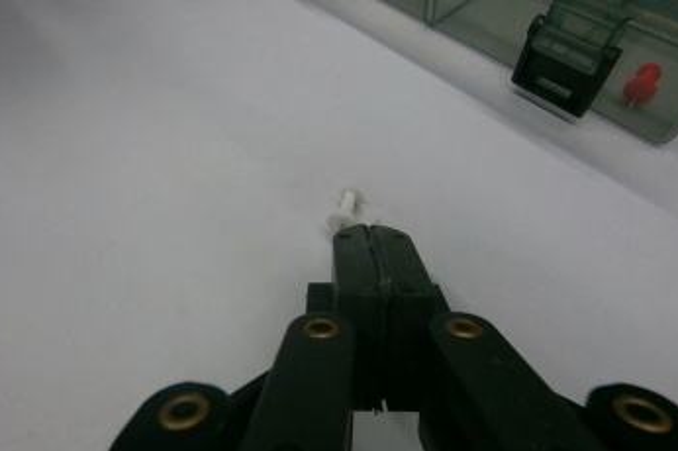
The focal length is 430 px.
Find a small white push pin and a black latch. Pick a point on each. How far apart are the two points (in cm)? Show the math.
Small white push pin: pixel (345, 208), depth: about 12.4 cm
Black latch: pixel (567, 65), depth: about 13.1 cm
Difference in the image plane: about 8.2 cm
Depth difference = 13.1 - 12.4 = 0.7 cm
Straight-line distance = sqrt(difference in the image plane^2 + depth difference^2) = sqrt(8.2^2 + 0.7^2) = 8.2 cm
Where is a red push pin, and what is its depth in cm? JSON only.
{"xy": [639, 85], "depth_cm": 12.5}
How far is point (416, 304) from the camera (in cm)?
7.2
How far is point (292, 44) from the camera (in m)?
0.17
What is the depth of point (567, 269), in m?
0.12
